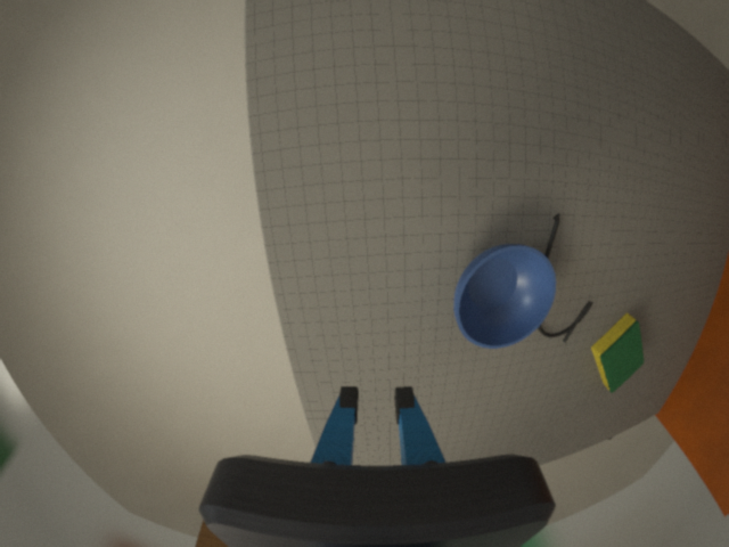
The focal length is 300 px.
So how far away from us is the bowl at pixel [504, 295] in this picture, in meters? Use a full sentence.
The bowl at pixel [504, 295] has a depth from the camera of 0.248 meters.
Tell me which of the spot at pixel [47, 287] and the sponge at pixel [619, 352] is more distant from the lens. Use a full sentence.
Between the sponge at pixel [619, 352] and the spot at pixel [47, 287], the one that lies farther from the camera is the spot at pixel [47, 287].
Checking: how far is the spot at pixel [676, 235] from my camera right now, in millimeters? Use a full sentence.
The distance between the lens and the spot at pixel [676, 235] is 226 millimeters.
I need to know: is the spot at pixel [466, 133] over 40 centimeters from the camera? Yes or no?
no
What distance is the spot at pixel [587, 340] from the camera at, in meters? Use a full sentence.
The camera is separated from the spot at pixel [587, 340] by 0.279 meters.
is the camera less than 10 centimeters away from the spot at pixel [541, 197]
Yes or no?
no
